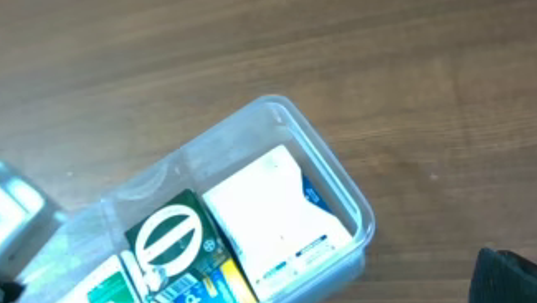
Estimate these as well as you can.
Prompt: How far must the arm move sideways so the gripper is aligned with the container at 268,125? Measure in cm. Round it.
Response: right: 3

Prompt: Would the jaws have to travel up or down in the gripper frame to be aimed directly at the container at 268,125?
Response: down

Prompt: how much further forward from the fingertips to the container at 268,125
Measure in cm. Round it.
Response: 29

